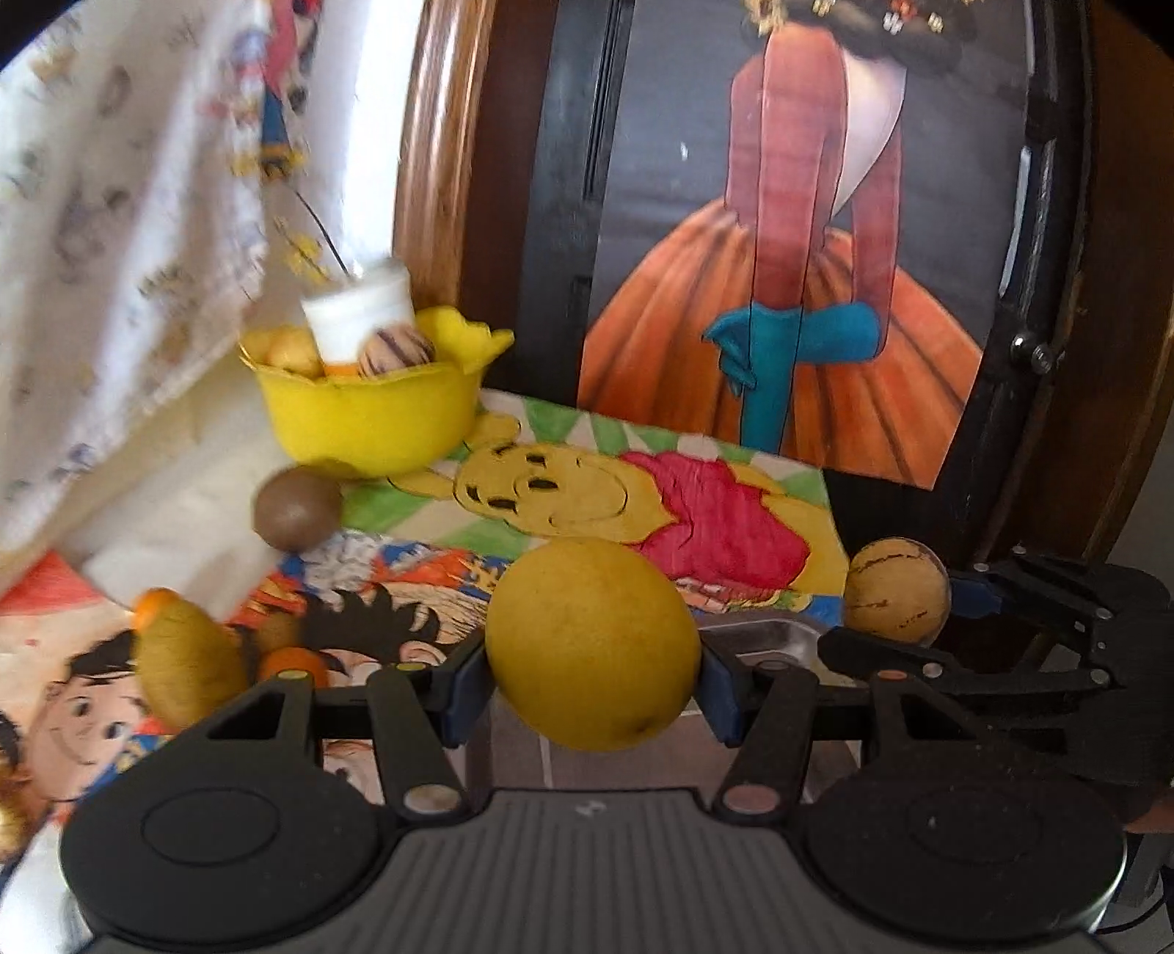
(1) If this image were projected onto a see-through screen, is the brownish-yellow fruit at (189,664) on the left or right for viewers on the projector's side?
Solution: left
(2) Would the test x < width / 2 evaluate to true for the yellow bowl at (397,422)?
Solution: yes
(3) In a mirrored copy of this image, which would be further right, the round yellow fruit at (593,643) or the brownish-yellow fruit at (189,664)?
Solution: the brownish-yellow fruit
